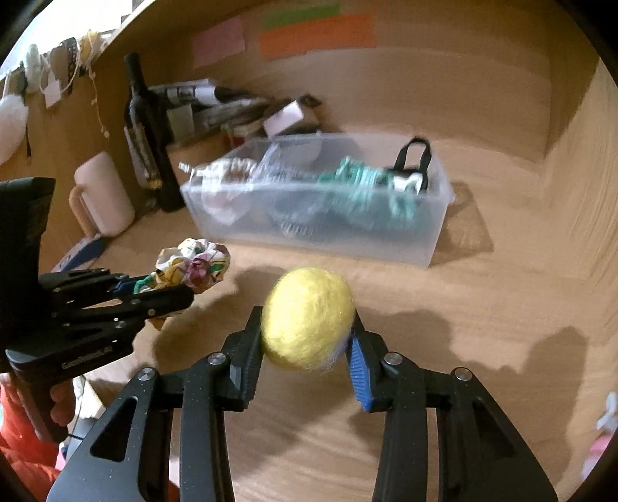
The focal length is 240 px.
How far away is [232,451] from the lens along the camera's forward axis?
104 millimetres

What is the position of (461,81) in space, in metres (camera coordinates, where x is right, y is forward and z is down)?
(0.241, 0.230, -0.267)

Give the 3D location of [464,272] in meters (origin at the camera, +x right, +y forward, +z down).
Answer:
(0.144, 0.179, 0.015)

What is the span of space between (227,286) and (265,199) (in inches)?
3.39

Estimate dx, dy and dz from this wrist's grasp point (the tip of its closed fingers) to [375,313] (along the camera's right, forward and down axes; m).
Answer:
(0.052, 0.039, 0.006)

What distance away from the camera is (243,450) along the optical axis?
0.10 m

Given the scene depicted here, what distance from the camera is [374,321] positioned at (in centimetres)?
16.3

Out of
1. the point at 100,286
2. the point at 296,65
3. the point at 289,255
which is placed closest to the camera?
the point at 100,286

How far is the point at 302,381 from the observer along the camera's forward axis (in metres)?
0.14

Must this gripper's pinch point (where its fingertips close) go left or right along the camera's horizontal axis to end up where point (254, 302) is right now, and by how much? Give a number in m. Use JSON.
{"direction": "left", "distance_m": 0.042}

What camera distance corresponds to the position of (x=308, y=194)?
18.2cm

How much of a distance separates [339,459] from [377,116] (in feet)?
1.42

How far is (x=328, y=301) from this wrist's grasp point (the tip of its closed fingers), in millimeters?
39

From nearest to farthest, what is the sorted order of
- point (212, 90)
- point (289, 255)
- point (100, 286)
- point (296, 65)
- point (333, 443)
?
point (333, 443) < point (100, 286) < point (289, 255) < point (212, 90) < point (296, 65)

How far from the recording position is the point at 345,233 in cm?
19.9

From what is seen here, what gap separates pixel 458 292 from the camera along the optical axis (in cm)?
16.5

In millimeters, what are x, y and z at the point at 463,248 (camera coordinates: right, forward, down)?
(160, 201, -8)

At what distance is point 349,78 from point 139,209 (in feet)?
1.53

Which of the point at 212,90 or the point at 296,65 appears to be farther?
the point at 296,65

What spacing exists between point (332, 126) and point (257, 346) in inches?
15.72

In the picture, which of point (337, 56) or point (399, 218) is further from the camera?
point (337, 56)

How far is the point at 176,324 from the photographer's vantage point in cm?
18.4

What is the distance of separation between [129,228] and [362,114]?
458 millimetres

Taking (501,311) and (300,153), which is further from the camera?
(300,153)

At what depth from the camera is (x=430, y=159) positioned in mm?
210

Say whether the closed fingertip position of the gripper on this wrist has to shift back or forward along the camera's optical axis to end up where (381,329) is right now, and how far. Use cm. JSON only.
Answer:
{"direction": "forward", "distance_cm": 2.8}

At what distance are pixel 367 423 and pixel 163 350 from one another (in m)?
0.17
